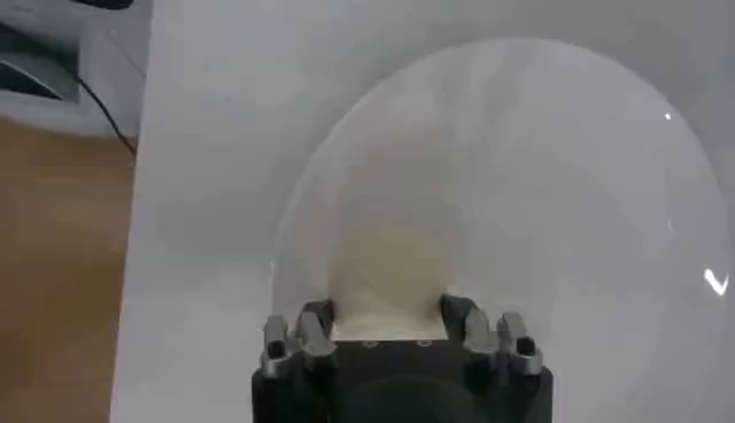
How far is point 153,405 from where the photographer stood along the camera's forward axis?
231 millimetres

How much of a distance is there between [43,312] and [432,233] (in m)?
1.097

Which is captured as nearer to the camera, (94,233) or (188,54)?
(188,54)

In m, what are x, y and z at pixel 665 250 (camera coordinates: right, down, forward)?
(0.210, 0.023, 0.263)

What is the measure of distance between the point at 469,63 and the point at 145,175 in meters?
0.200

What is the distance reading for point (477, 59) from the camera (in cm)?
21.4

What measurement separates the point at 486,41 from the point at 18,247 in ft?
3.750

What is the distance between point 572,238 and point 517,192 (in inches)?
2.12

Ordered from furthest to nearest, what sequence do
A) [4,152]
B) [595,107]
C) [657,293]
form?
[4,152] > [657,293] > [595,107]

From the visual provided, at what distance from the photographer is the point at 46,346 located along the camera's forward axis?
3.010ft

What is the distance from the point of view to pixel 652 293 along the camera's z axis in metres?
0.269

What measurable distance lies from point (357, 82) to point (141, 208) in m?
0.151

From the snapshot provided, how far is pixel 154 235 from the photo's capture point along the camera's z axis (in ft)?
0.732

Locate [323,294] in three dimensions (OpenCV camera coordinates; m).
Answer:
(-0.027, 0.045, 0.219)

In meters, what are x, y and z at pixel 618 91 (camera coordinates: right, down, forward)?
(0.156, -0.079, 0.232)

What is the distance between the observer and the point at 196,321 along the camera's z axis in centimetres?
23.0

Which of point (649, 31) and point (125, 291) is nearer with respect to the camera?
point (125, 291)

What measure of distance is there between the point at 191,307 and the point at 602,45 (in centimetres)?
32.4

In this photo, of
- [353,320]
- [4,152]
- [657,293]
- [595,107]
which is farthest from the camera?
[4,152]

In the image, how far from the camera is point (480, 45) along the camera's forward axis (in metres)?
0.211

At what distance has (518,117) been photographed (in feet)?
0.773

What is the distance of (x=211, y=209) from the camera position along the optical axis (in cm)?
22.6

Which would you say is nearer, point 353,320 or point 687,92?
point 353,320
